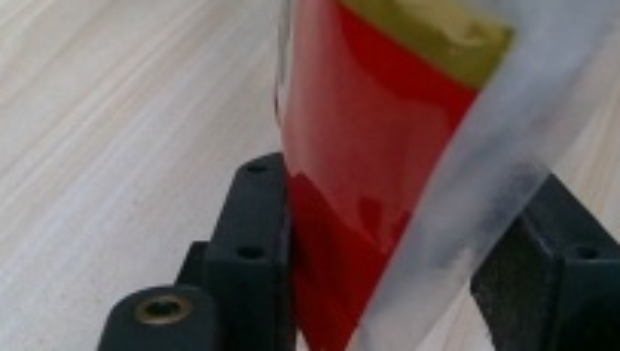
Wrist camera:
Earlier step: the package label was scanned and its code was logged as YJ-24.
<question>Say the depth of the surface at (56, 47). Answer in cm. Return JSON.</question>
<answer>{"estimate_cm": 26}</answer>
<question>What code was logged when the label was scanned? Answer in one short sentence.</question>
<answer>The code logged was YJ-24.</answer>
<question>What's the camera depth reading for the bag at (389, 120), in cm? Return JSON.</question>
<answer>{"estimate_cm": 7}</answer>
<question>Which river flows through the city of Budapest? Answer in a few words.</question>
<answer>The Danube</answer>
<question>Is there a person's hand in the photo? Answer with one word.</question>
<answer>No</answer>
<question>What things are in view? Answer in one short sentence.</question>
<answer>A black gripper, a clear plastic package with red and gold on it, and a pale wood-grain surface are in view.</answer>
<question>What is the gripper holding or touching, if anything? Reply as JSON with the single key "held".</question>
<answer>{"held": "clear plastic packaging with a red and gold area"}</answer>
